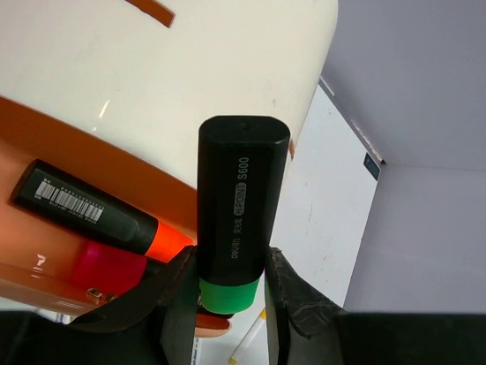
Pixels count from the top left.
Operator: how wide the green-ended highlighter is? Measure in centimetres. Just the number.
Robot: 2.6
